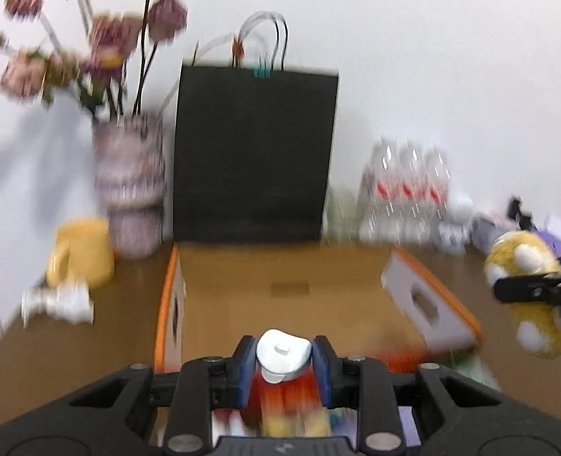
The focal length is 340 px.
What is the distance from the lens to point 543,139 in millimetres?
726

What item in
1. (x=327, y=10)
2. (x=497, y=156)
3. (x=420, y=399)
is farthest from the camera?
(x=497, y=156)

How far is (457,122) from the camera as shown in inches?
26.73

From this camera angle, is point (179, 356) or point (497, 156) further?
point (497, 156)

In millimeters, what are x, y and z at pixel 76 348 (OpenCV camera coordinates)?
(-247, 138, 335)

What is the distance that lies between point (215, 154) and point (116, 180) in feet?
0.539

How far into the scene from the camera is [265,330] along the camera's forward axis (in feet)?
1.343

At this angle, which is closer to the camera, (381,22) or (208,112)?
(208,112)

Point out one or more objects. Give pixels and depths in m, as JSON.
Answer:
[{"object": "black paper bag", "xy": [253, 152], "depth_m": 0.531}, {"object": "small white plastic cap", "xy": [283, 352], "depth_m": 0.135}, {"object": "open red cardboard box", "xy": [287, 293], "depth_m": 0.492}, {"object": "yellow mug", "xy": [81, 252], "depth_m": 0.433}]

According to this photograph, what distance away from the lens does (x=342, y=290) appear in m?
0.511

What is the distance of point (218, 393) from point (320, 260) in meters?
0.406

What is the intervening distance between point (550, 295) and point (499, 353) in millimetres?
290

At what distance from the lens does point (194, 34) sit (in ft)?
1.763

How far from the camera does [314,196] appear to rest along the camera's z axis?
1.867 ft

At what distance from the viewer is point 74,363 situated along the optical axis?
1.021 ft

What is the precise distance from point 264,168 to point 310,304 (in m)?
0.228

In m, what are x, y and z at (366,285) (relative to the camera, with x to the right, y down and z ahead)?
(0.136, 0.089, 0.520)

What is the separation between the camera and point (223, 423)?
0.256 m
